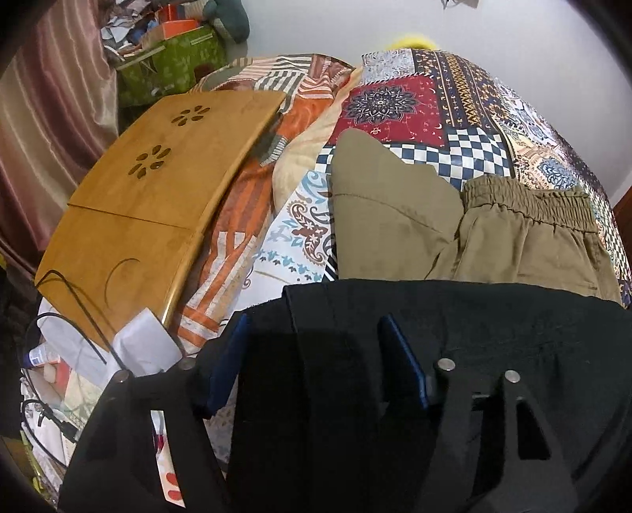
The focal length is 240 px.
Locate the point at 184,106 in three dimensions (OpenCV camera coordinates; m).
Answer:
(-0.276, -0.309, 0.378)

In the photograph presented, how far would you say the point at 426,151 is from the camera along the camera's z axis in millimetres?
245

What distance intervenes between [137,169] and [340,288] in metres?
0.362

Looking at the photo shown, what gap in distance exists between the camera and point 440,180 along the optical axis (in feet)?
0.673

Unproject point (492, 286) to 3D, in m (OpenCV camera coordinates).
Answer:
(0.121, 0.021, 0.135)

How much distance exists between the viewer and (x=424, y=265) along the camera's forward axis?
0.146 meters

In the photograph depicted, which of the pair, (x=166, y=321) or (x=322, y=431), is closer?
(x=322, y=431)

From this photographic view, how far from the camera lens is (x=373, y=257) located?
0.466 feet

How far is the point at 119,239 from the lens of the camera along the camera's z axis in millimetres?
226

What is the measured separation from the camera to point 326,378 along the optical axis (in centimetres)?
9.7

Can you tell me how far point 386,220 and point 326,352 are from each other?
91 millimetres

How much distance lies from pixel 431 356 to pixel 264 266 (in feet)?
0.324

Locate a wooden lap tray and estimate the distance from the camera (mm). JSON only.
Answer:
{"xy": [157, 189], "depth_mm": 264}

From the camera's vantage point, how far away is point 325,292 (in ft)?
0.427

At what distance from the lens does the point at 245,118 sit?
1.137ft

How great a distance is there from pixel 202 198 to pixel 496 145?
37.7 centimetres

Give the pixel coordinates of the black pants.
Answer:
[493,336]

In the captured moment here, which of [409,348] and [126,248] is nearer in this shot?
[409,348]

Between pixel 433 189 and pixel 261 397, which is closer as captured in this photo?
pixel 261 397
